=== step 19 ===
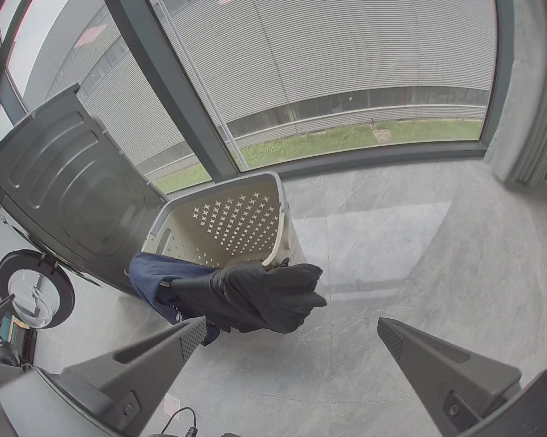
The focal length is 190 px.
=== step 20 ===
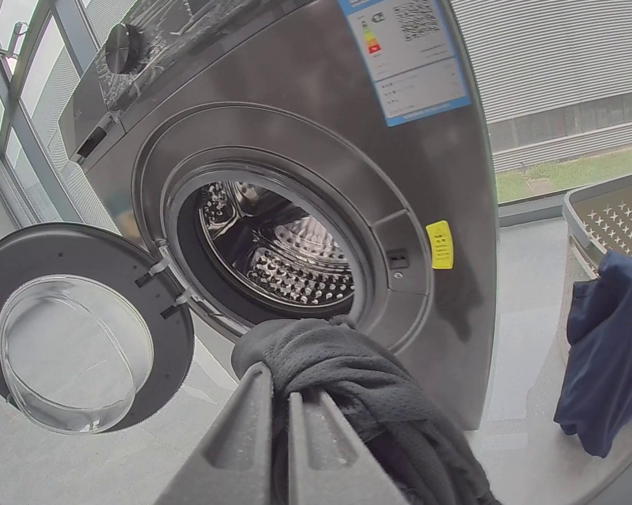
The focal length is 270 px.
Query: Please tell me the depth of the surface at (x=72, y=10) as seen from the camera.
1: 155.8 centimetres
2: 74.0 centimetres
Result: 2: 74.0 centimetres
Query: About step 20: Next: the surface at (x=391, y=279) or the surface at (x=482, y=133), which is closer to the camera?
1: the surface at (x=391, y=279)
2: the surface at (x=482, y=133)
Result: 2: the surface at (x=482, y=133)
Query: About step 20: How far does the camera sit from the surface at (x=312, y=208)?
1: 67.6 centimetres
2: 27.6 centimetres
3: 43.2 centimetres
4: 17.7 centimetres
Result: 2: 27.6 centimetres
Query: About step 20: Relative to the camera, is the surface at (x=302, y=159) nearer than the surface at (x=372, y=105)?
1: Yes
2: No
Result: 2: No
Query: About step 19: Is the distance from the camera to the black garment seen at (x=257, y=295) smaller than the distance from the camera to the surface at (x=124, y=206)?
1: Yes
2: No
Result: 1: Yes
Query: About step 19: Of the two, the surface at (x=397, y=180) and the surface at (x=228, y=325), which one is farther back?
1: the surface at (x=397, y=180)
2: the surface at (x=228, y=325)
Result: 1: the surface at (x=397, y=180)
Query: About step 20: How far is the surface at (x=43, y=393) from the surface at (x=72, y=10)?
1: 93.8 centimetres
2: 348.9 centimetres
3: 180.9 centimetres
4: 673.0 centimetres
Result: 3: 180.9 centimetres
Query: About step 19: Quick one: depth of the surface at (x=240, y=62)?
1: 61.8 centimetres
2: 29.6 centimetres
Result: 1: 61.8 centimetres
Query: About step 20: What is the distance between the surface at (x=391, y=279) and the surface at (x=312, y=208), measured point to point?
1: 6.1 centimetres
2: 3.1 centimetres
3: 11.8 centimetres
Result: 3: 11.8 centimetres
